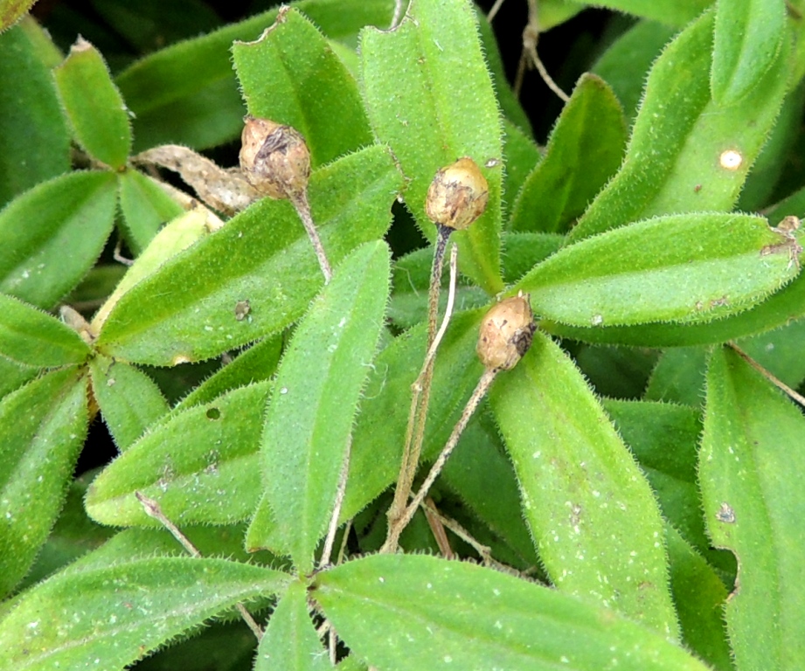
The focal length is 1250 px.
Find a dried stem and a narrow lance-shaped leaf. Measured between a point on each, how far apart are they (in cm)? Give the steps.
Dried stem: pixel (425, 376), depth: about 8.4 cm
Narrow lance-shaped leaf: pixel (321, 399), depth: about 7.8 cm
Offset across the image: about 0.7 cm
Depth offset = 8.4 - 7.8 = 0.6 cm
Straight-line distance = sqrt(offset across the image^2 + depth offset^2) = sqrt(0.7^2 + 0.6^2) = 0.9 cm
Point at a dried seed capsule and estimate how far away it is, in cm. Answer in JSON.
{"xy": [274, 158], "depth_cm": 8.5}
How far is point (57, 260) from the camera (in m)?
0.101
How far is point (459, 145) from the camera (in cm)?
8.9
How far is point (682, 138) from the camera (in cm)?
9.4
